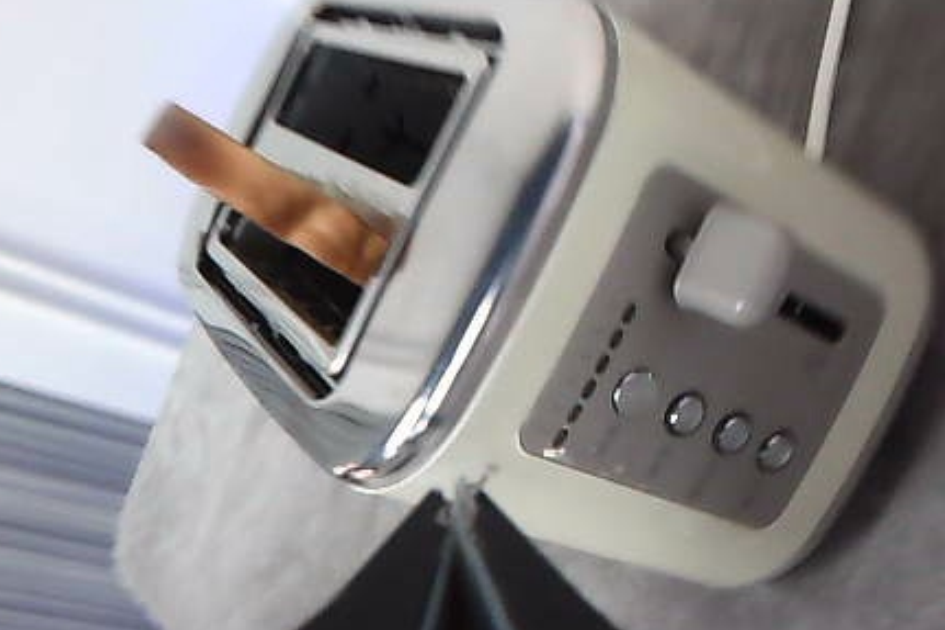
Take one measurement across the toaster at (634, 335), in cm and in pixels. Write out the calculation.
Physical size: about 27.0 cm
Edges: (240, 110), (861, 465)
Size in the image = sqrt((861 - 240)^2 + (465 - 110)^2) = 715 px
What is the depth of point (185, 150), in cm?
31.1
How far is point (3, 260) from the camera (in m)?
1.27
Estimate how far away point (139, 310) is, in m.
1.36
